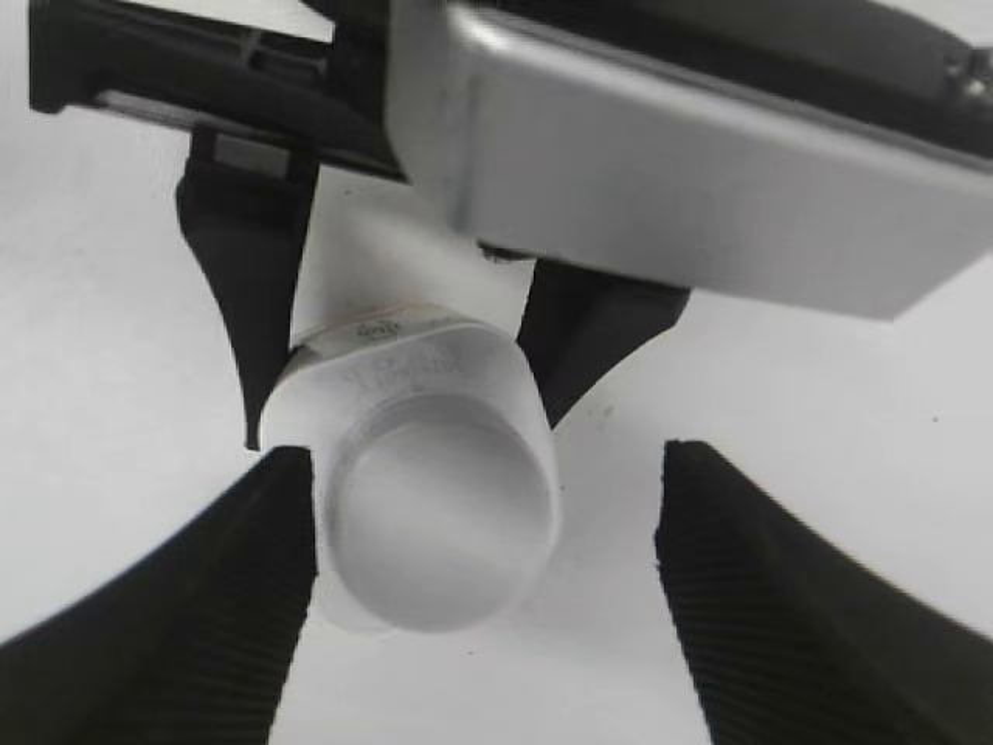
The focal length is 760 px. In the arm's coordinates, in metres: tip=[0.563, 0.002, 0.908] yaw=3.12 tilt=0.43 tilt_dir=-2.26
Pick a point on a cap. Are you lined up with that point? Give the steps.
Cap: pixel (441, 514)
Spot straight below the gripper: (475, 486)
Offset right in the picture ≈ -0.006 m
Offset up in the picture ≈ -0.004 m
Picture right, in the arm's axes = (cos(yaw), sin(yaw)) = (cos(3.12), sin(3.12)) = (-1.000, 0.022)
Picture up, in the arm's axes = (-sin(yaw), cos(yaw)) = (-0.022, -1.000)
Move = offset right × picture right + offset up × picture up = -0.006 × (-1.000, 0.022) + (-0.004) × (-0.022, -1.000) = (0.006, 0.004) m
Target = tip + move = (0.563, 0.002) + (0.006, 0.004) = (0.569, 0.006) m
Distance to move = √(0.006² + 0.004²) = 0.007 m
Lined up (within 0.02 m)? 0.007 < 0.02, so yes
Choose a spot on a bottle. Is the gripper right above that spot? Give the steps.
Bottle: pixel (397, 373)
Spot straight below the gripper: (475, 486)
Offset right in the picture ≈ -0.009 m
Offset up in the picture ≈ 0.017 m
Picture right, in the arm's axes = (cos(yaw), sin(yaw)) = (cos(3.12), sin(3.12)) = (-1.000, 0.022)
Picture up, in the arm's axes = (-sin(yaw), cos(yaw)) = (-0.022, -1.000)
Move = offset right × picture right + offset up × picture up = -0.009 × (-1.000, 0.022) + 0.017 × (-0.022, -1.000) = (0.009, -0.017) m
Target = tip + move = (0.563, 0.002) + (0.009, -0.017) = (0.572, -0.015) m
Distance to move = √(0.009² + (-0.017)²) = 0.019 m
Lined up (within 0.02 m)? 0.019 < 0.02, so yes
